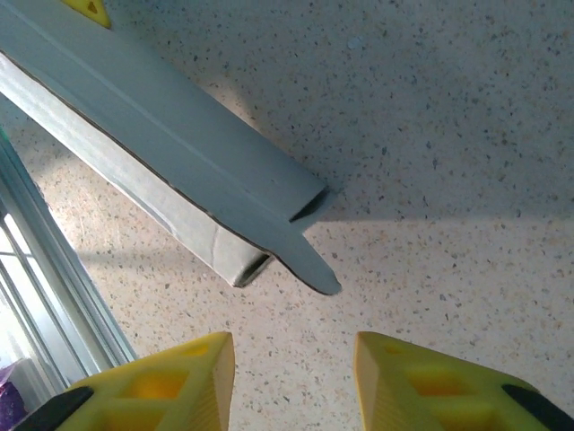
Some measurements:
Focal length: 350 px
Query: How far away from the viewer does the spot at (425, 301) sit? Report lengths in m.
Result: That's 0.218 m.
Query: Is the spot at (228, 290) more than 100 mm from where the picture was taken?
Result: Yep
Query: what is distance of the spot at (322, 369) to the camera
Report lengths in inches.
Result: The depth is 9.5 in.
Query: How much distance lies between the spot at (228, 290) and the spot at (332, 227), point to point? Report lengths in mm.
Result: Roughly 92 mm in a straight line.
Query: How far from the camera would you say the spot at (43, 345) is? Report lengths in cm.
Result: Around 32.5 cm.
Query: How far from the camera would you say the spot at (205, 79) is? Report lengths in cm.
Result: Looks like 25.9 cm.
